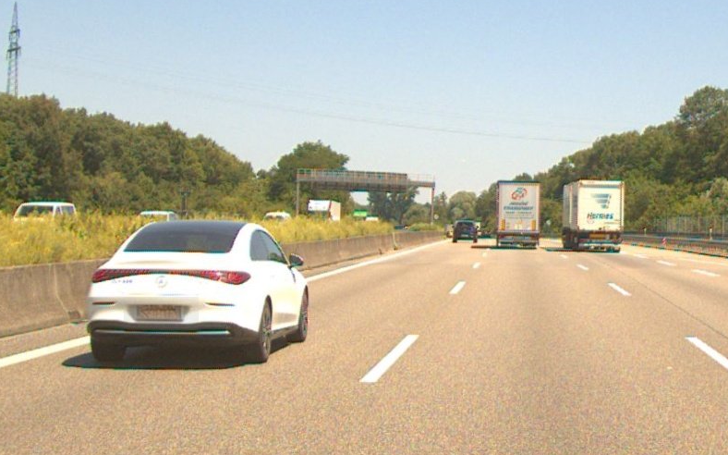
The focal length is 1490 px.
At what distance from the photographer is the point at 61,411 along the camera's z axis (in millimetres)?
12393

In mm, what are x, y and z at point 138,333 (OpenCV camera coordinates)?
(-1933, 874, 13378)

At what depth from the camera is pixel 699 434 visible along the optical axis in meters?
10.8

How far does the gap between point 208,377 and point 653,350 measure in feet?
20.3

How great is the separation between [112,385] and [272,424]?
3297 mm

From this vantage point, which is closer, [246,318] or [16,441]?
[16,441]

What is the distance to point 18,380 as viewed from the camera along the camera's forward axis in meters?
14.7

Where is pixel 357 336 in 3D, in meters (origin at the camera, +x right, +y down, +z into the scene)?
(-0.06, 1.39, 20.19)

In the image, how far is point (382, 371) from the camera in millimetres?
15464

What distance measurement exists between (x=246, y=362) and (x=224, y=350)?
2699 mm

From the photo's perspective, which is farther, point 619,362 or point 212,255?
point 619,362

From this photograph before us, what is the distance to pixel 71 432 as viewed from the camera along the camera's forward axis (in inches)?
438

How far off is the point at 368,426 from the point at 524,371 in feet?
14.4

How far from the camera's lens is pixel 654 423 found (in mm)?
11400

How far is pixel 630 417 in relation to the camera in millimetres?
11703

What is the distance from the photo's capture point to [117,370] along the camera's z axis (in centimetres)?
1559

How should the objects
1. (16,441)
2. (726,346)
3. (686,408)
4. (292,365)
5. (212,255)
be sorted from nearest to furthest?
(16,441) → (686,408) → (212,255) → (292,365) → (726,346)

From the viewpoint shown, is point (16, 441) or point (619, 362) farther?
point (619, 362)

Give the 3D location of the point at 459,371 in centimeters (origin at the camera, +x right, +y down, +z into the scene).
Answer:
(99, 142, 1553)

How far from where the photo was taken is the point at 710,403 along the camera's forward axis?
497 inches

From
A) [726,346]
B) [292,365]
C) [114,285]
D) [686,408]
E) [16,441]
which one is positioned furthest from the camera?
[726,346]

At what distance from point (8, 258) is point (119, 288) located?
8.64 m

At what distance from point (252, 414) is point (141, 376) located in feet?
10.5
